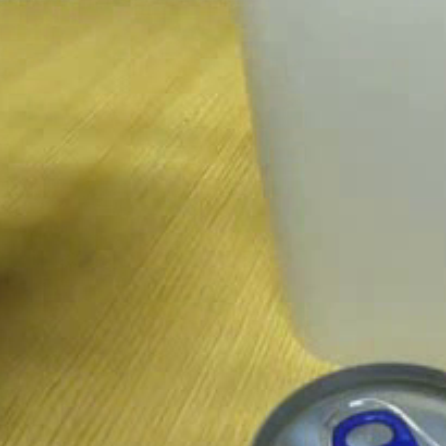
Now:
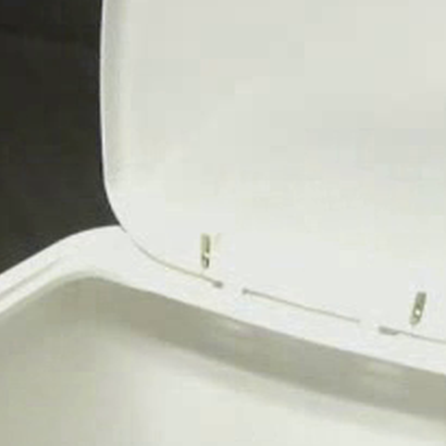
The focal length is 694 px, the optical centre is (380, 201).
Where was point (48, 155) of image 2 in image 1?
out of view
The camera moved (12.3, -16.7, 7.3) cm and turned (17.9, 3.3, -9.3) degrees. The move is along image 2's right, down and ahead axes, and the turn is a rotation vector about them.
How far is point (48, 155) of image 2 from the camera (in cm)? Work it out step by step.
Same point in image 1: out of view, so can't triangulate
Depth ≈ 53.4 cm
